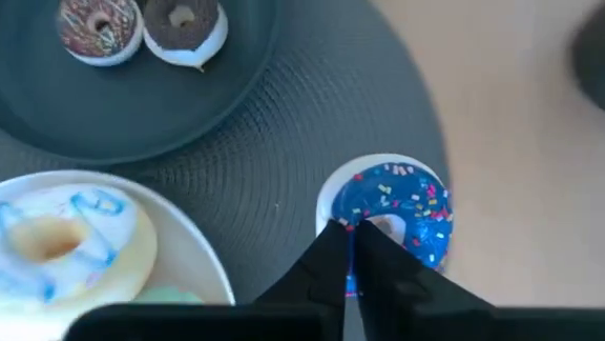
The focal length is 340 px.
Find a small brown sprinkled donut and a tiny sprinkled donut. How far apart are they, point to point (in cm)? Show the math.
Small brown sprinkled donut: pixel (181, 18), depth ≈ 20.3 cm
Tiny sprinkled donut: pixel (99, 22), depth ≈ 20.4 cm
Offset across the image ≈ 5.0 cm
Depth offset = 20.4 − 20.3 = 0.1 cm
Straight-line distance = √(offset across the image² + depth offset²) = √(5.0² + 0.1²) = 5.0 cm
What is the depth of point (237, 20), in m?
0.221
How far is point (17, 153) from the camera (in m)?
0.210
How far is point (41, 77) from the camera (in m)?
0.214
